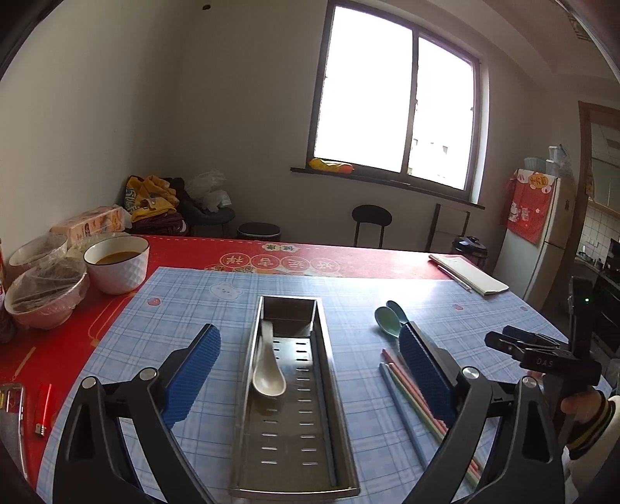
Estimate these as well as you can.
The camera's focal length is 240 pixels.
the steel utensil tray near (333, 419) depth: 18.6 cm
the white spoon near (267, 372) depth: 24.8 cm
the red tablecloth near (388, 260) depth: 66.2 cm
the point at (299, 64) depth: 103.9 cm
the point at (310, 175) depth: 130.1 cm
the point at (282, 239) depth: 140.9 cm
